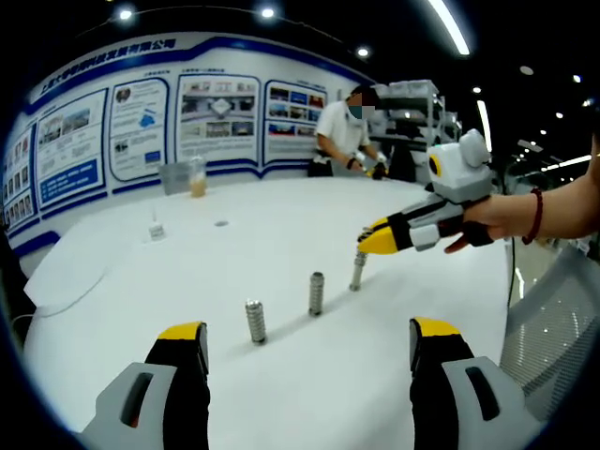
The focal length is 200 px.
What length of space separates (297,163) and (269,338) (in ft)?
8.456

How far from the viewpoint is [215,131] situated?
1792mm

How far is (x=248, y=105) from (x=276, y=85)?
455mm

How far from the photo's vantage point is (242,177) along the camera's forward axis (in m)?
2.198

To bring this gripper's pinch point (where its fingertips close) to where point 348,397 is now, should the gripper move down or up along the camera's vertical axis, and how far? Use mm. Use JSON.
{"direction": "down", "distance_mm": 86}

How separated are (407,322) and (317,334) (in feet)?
0.373

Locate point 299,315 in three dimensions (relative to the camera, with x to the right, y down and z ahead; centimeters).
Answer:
(-0.6, 10.2, 22.2)

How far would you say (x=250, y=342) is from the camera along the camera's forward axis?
17.9cm

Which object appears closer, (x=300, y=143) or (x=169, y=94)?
(x=169, y=94)

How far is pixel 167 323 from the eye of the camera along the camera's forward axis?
0.587 ft

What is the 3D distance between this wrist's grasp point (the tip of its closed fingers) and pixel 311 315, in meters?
0.116

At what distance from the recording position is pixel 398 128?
1.982 metres

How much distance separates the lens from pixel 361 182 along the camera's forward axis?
1.269 m

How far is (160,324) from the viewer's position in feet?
0.572

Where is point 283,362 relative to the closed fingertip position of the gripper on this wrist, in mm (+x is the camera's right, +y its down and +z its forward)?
(-24, 69, 44)

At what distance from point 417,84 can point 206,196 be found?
2547 mm

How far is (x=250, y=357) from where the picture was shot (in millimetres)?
161

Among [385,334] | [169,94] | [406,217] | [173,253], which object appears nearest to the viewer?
[385,334]

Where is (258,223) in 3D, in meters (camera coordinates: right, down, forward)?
(-0.118, -0.015, 0.498)

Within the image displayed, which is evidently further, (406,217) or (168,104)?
(168,104)

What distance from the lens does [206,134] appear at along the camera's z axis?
174.7 cm

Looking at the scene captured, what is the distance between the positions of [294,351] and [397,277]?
0.205 metres

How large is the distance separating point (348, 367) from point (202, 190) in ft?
2.720

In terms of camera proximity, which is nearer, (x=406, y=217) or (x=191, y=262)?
(x=406, y=217)

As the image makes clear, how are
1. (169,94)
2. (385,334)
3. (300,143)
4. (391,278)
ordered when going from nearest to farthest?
(385,334) → (391,278) → (169,94) → (300,143)

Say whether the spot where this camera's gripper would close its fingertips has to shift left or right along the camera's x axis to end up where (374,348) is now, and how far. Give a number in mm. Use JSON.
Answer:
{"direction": "right", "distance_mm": 70}

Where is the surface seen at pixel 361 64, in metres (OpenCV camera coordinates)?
(1.003, -2.923, 2.499)
